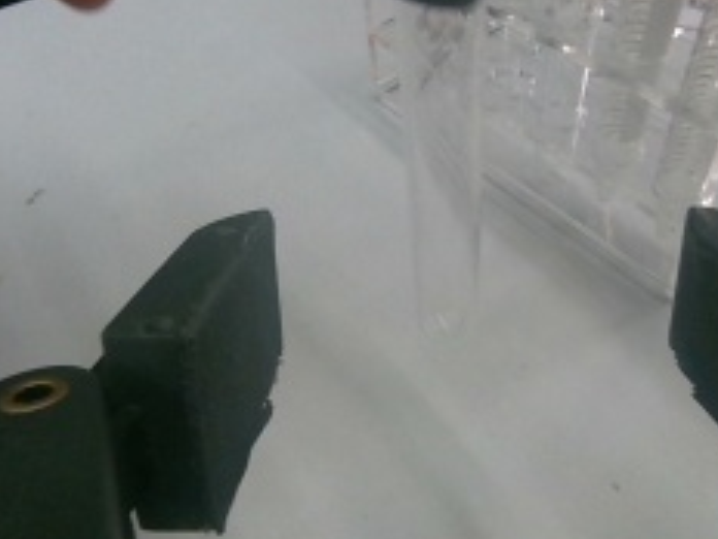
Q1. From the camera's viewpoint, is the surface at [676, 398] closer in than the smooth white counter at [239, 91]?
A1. Yes.

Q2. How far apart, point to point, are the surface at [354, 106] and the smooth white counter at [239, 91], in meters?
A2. Straight line: 0.053m.

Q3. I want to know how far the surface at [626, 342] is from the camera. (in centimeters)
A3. I'd say 20.4cm.

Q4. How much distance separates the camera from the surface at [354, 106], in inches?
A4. The surface at [354, 106] sits about 11.4in away.

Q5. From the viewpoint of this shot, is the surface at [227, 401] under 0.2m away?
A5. Yes.

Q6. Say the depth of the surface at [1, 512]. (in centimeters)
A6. I'd estimate 5.8cm.

